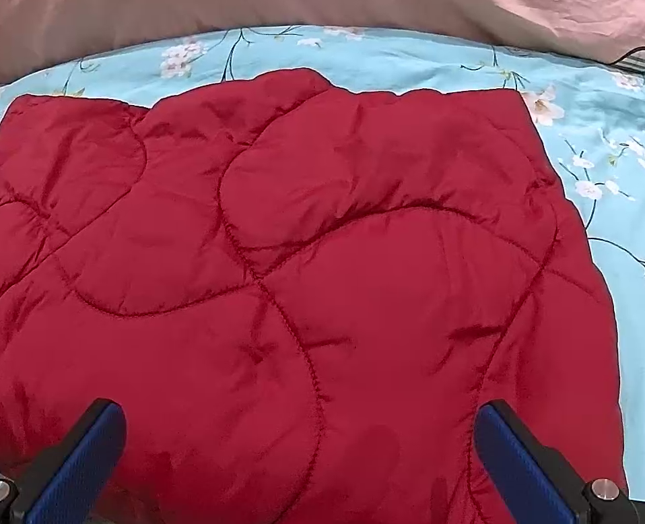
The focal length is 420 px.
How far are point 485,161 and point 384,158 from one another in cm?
6.1

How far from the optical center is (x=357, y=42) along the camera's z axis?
0.438 metres

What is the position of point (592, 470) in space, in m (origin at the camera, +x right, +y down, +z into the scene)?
(0.109, 0.080, 0.124)

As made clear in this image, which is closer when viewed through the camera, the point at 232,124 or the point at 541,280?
the point at 541,280

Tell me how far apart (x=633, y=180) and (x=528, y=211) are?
0.234 metres

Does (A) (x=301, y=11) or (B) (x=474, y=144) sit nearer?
(B) (x=474, y=144)

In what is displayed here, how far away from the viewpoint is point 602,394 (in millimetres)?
143

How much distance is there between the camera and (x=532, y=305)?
0.173 meters

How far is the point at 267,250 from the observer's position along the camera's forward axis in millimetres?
185

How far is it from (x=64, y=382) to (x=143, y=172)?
0.122m

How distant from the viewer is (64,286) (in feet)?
0.553

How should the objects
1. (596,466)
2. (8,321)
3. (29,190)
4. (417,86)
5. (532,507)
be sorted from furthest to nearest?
(417,86) → (29,190) → (8,321) → (596,466) → (532,507)

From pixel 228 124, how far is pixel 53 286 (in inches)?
5.36

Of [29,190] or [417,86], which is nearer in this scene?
[29,190]

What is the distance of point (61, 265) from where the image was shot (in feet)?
0.577

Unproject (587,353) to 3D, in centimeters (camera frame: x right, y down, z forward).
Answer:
(11.8, 3.9, 15.4)

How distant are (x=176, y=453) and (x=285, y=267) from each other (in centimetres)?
9.0

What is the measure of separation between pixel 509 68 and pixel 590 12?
6.18 inches

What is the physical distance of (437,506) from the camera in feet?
0.418

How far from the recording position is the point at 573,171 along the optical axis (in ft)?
1.089

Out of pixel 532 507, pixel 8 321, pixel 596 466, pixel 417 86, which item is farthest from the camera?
pixel 417 86

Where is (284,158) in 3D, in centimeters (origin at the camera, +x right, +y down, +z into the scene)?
(-2.0, -5.5, 21.5)

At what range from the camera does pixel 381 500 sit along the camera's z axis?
0.422 feet
